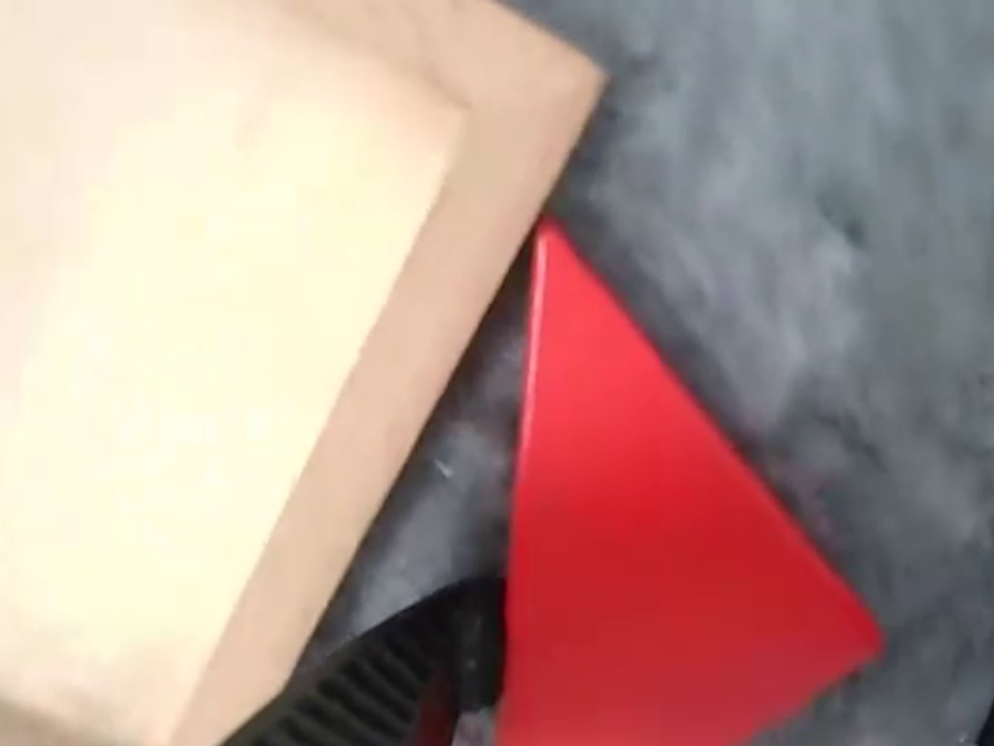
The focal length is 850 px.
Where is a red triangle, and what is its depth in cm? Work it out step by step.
Position in the image: (653, 570)
Edges: (509, 559), (843, 583)
Size in pixels = √((843 - 509)² + (583 - 559)²) = 335 px
Actual size ≈ 4.2 cm
Distance from the camera = focal length × actual size / size in pixels = 850 × 4.2 / 335 = 10.7 cm
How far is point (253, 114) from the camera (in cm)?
9.4
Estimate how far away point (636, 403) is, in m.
0.10
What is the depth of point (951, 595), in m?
0.12
